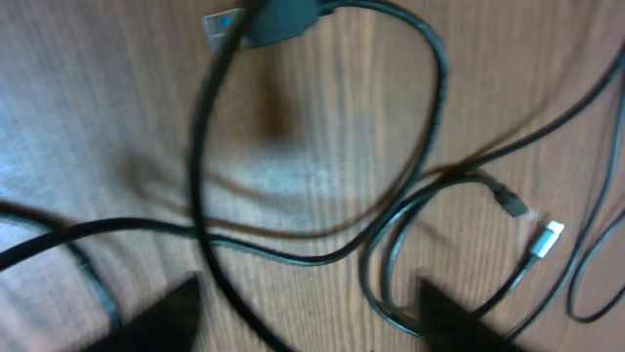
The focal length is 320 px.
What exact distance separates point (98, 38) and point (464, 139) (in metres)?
0.174

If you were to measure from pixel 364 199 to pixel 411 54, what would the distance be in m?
0.075

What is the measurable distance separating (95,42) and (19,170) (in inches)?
2.09

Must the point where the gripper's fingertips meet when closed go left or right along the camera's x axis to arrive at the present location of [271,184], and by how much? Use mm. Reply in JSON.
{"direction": "left", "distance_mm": 18}

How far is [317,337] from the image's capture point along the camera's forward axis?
19.6 centimetres

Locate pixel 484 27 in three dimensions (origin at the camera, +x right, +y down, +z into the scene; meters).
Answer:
(0.084, -0.073, 0.154)

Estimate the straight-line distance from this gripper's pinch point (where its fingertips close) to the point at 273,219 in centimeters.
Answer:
6.3

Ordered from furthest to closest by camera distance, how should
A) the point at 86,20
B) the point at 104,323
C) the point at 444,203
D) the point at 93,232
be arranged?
the point at 444,203 → the point at 104,323 → the point at 93,232 → the point at 86,20

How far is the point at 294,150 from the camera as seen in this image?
0.473 feet

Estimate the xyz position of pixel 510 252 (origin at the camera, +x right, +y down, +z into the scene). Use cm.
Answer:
(14.5, 5.6, 23.2)

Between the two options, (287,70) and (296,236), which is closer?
(287,70)

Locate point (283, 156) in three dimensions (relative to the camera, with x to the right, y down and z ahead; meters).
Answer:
(-0.013, -0.009, 0.143)

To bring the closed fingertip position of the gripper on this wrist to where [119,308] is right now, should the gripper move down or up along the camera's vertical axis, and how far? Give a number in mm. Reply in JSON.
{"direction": "down", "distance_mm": 27}

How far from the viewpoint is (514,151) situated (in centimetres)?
19.3

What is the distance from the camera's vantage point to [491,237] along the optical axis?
0.713 ft

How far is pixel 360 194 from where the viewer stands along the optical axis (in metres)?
0.166

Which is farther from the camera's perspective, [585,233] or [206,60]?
[585,233]

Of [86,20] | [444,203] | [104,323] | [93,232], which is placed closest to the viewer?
[86,20]

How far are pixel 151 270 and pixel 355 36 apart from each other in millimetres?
137

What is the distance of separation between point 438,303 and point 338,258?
0.320 ft

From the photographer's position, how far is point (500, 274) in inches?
9.36

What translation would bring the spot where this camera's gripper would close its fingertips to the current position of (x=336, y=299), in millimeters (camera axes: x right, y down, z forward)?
(15, 40, 94)

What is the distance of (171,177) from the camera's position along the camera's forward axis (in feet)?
0.427

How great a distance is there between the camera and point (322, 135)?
14.6 cm

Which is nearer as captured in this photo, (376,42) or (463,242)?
(376,42)

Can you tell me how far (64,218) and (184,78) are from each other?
7.2 centimetres

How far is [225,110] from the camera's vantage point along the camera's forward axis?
5.02 inches
